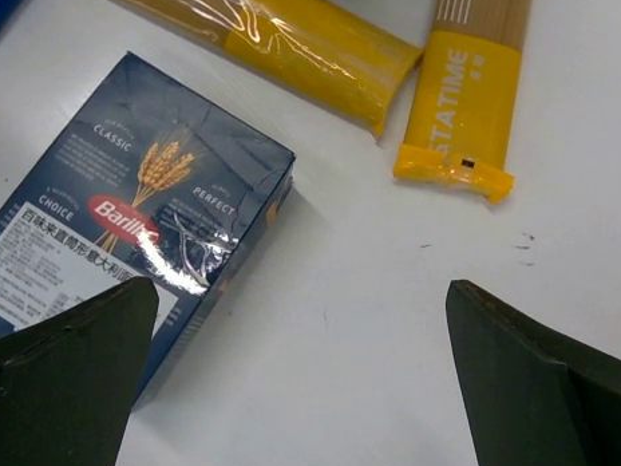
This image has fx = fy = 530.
<question>distance from camera to the spot at pixel 32,68, in metres? Reply in plain English.</question>
<answer>From where the picture was taken, the spot at pixel 32,68 is about 0.422 m away.</answer>
<question>Now determine: the spot at pixel 181,157 or the spot at pixel 336,101, which is farther from the camera? Reply in plain English.</question>
<answer>Looking at the spot at pixel 181,157 and the spot at pixel 336,101, the one further back is the spot at pixel 336,101.</answer>
<question>Camera distance of the spot at pixel 224,60, in metres? Reply in plain English.</question>
<answer>The range from the camera to the spot at pixel 224,60 is 0.434 m.</answer>
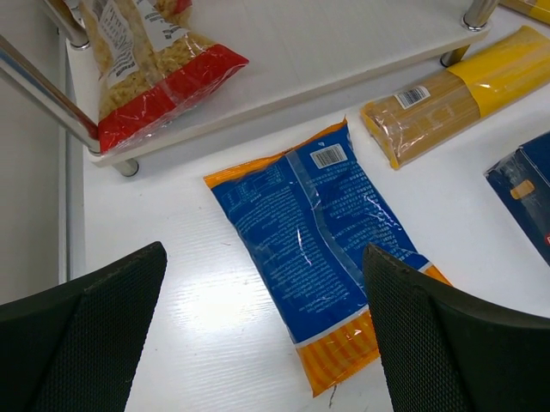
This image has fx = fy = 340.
<question>distance from camera to the spot at pixel 353,225, in metres? Reply in plain English.</question>
<answer>From where the picture was taken, the spot at pixel 353,225 is about 0.365 m away.</answer>
<question>Now determine: the spot at pixel 289,246 or the spot at pixel 415,232, which is farther from the camera? Reply in plain English.</question>
<answer>Looking at the spot at pixel 289,246 and the spot at pixel 415,232, the one further back is the spot at pixel 415,232.</answer>
<question>Camera distance of the spot at pixel 152,258, in metres? Reply in plain English.</question>
<answer>The range from the camera to the spot at pixel 152,258 is 0.132 m.</answer>
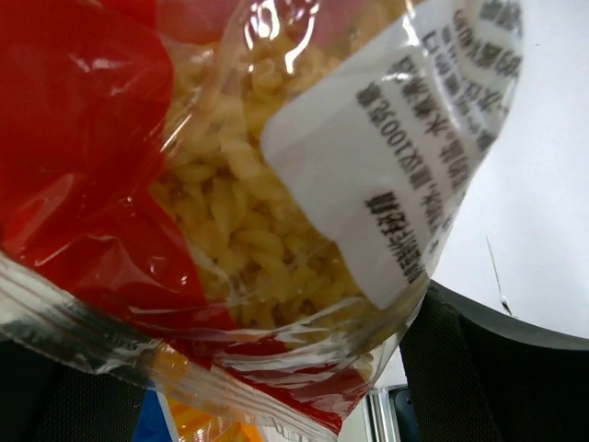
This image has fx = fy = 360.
<question>distance from camera to the spot at pixel 554,326, in metres? Reply in plain English.</question>
<answer>From where the picture was taken, the spot at pixel 554,326 is about 0.363 m away.</answer>
<question>Now determine: the spot at pixel 303,301 or the spot at pixel 271,402, which is farther from the camera? Reply in plain English.</question>
<answer>Looking at the spot at pixel 303,301 and the spot at pixel 271,402, the one further back is the spot at pixel 271,402.</answer>
<question>Camera distance of the spot at pixel 343,379, in metres? Reply in plain English.</question>
<answer>The range from the camera to the spot at pixel 343,379 is 0.101 m.</answer>
